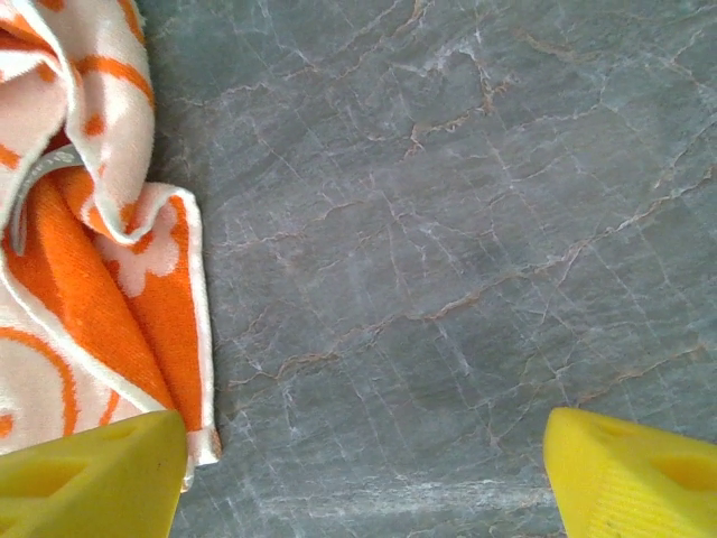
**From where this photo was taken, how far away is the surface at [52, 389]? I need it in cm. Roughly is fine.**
Approx. 21 centimeters

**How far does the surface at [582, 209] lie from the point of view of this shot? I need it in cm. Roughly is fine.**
Approx. 16 centimeters

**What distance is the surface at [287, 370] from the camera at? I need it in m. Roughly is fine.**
Approx. 0.19 meters

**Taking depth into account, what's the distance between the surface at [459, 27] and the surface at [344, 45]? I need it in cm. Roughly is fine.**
Approx. 5 centimeters

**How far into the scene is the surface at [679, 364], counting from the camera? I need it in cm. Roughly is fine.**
Approx. 15 centimeters

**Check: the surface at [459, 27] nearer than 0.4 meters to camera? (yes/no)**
Yes

